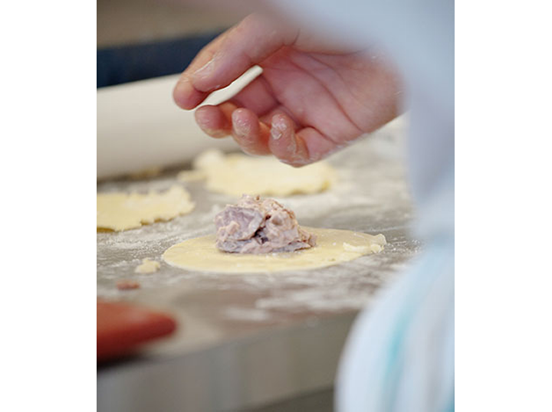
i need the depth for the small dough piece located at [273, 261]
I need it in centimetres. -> About 68.3 centimetres
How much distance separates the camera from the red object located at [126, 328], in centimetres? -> About 55.8 centimetres
